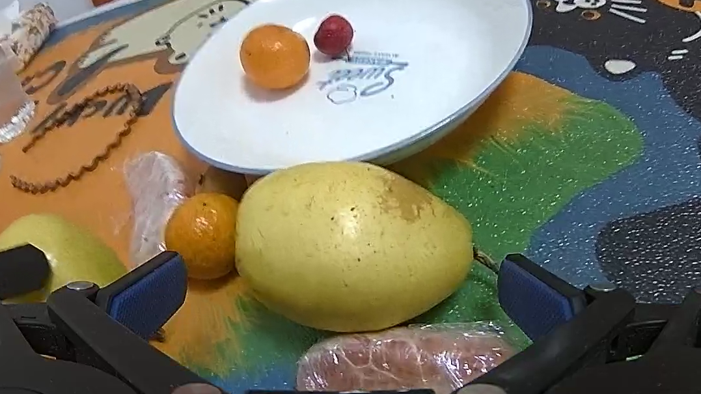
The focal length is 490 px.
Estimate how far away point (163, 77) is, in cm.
38.8
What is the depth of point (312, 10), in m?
0.333
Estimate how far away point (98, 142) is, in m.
0.346
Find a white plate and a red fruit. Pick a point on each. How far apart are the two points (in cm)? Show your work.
White plate: pixel (443, 25), depth ≈ 28.8 cm
Red fruit: pixel (334, 34), depth ≈ 29.5 cm
Offset in the image plane ≈ 6.7 cm
Depth offset = 29.5 - 28.8 = 0.7 cm
Total distance = √(offset in the image plane² + depth offset²) = √(6.7² + 0.7²) = 6.7 cm
